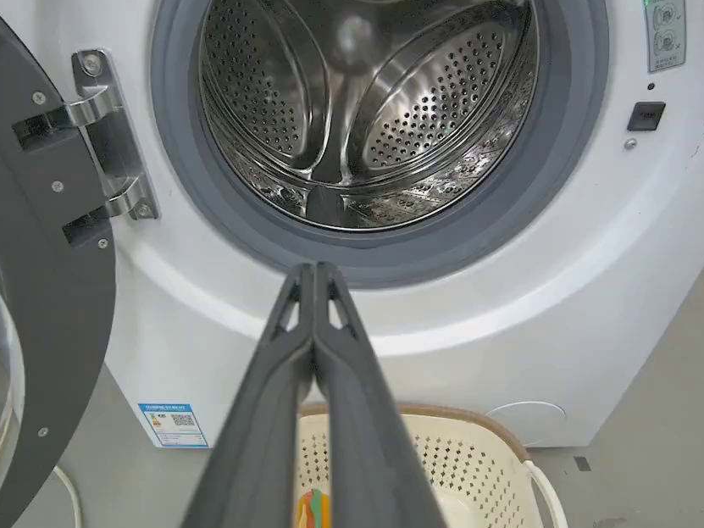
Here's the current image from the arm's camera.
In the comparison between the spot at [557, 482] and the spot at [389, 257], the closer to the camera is the spot at [389, 257].
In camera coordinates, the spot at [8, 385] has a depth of 8.6 inches.
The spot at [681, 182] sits 13.2 inches from the camera.
